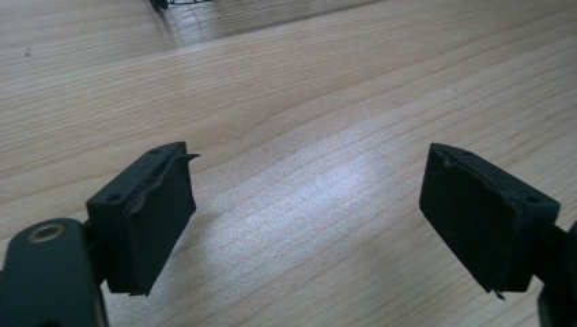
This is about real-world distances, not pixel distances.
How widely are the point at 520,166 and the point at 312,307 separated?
122mm

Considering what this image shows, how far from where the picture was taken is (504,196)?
70mm

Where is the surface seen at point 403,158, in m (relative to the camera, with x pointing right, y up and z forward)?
(0.054, 0.002, 0.138)

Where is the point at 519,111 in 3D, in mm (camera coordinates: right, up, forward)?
(127, 29, 162)

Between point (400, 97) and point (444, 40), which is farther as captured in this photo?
point (444, 40)

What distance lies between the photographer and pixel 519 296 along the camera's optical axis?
111 mm

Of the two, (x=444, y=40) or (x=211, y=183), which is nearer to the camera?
(x=211, y=183)

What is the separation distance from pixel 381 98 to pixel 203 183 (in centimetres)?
10.0

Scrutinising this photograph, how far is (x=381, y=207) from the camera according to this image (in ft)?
0.410

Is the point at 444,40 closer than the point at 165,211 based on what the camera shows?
No

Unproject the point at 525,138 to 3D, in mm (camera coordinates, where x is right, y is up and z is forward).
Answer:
(123, 13, 152)

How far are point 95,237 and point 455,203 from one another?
95 millimetres

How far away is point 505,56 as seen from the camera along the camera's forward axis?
0.184 meters

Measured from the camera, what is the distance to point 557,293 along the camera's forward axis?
6.0 centimetres

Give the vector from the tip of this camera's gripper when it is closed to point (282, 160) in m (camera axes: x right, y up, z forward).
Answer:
(-0.013, 0.004, 0.020)

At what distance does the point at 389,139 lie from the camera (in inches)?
5.63

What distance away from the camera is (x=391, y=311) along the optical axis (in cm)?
10.5

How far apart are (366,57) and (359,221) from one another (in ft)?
0.325

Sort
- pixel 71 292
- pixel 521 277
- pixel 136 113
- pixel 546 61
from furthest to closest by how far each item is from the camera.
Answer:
1. pixel 546 61
2. pixel 136 113
3. pixel 521 277
4. pixel 71 292

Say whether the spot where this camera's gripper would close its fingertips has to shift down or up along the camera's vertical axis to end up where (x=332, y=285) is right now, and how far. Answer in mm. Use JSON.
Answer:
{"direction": "down", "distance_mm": 43}

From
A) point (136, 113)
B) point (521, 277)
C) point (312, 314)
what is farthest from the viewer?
point (136, 113)

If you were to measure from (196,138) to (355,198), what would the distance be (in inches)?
2.94

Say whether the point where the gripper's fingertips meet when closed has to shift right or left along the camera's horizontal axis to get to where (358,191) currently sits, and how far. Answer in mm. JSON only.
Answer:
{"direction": "right", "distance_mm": 20}

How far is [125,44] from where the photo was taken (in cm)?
15.5

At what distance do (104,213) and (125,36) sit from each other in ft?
0.433

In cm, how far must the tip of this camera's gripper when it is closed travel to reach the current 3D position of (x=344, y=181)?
2.4

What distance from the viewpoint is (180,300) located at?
10.0cm
